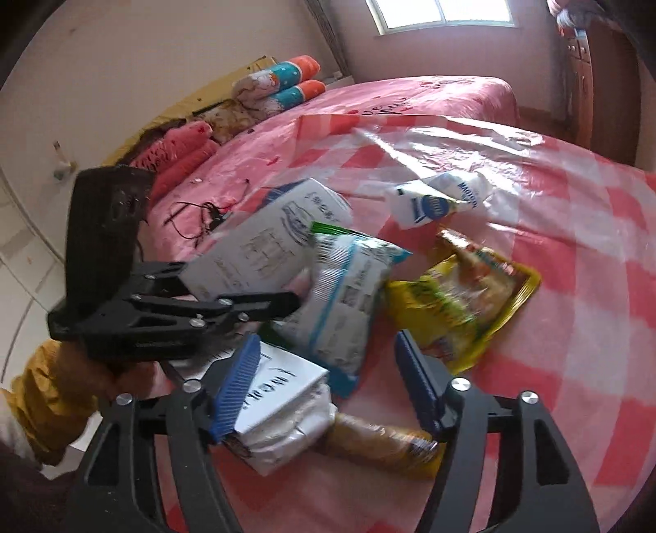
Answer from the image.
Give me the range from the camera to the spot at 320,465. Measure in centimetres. I'd say 11.2 centimeters.
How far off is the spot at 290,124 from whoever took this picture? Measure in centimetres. The spot at 290,124 sits about 111.5 centimeters away.
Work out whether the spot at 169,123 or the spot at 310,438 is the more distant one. The spot at 169,123.
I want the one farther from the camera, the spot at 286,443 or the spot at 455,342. I'd go with the spot at 455,342.
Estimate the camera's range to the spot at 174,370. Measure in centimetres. Roughly 10.4 centimeters.
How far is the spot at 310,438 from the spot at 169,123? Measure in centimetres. It comes to 204.4 centimeters.
